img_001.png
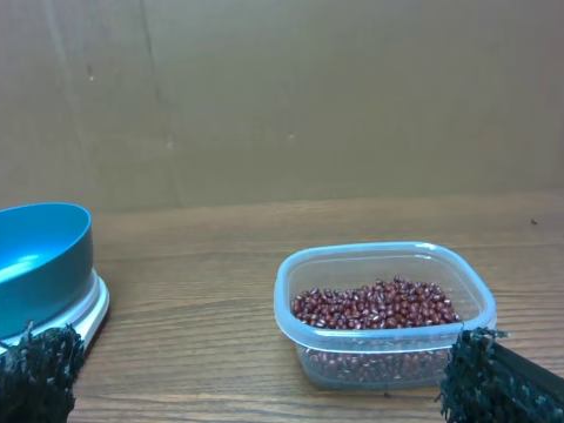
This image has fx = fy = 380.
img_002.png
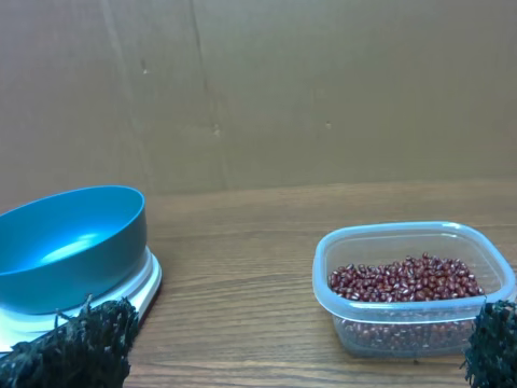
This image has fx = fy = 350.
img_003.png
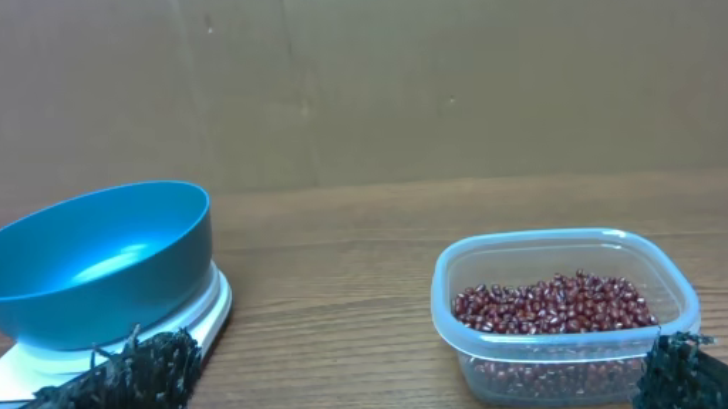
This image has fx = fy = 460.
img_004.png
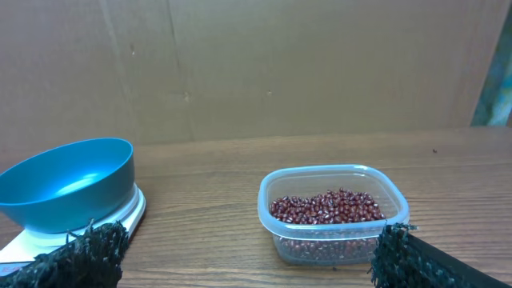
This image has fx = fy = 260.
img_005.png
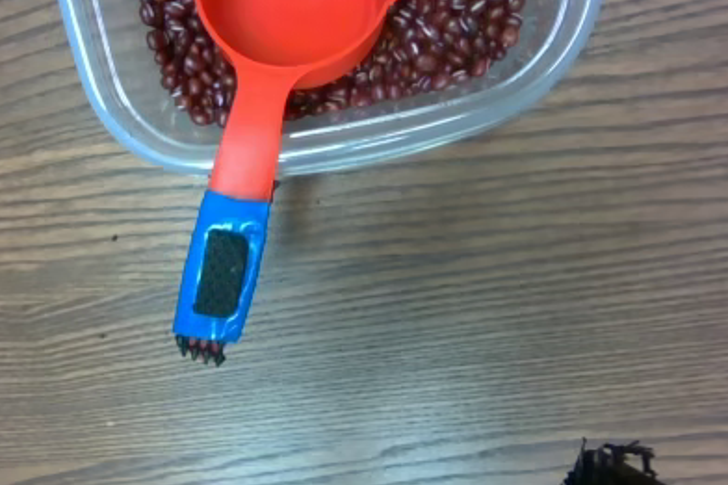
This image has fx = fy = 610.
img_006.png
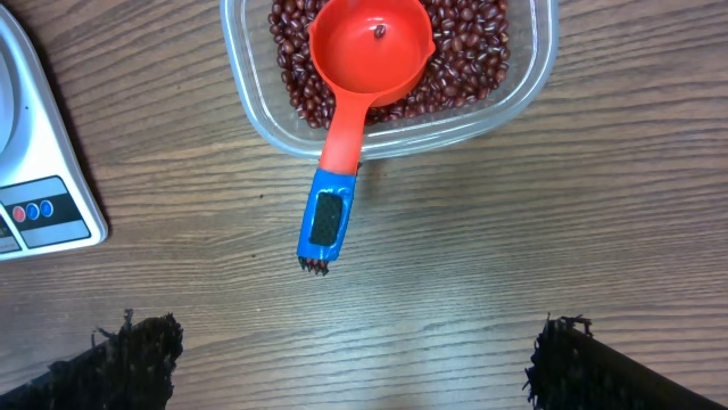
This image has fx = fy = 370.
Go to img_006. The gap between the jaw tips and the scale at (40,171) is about 32 cm.
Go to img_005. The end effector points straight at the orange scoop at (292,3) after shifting 0 cm right and 7 cm up.
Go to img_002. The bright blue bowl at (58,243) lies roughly 43 cm from the fingertips.
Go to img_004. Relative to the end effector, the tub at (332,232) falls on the right.
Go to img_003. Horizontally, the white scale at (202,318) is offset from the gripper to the left.
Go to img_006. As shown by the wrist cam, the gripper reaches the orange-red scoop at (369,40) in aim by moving up.
